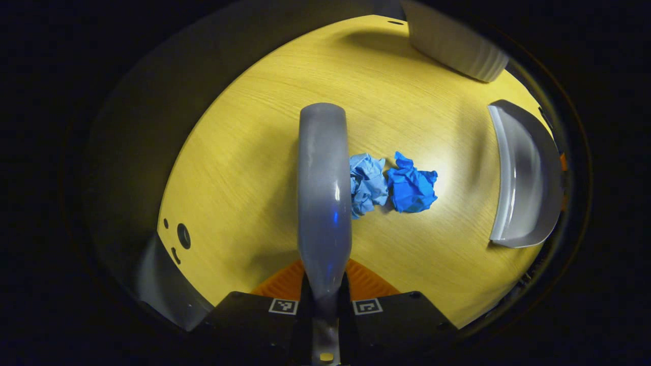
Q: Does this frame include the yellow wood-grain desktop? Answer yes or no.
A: Yes.
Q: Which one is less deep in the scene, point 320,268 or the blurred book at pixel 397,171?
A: Blurred book not found.
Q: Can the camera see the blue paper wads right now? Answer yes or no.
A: Yes.
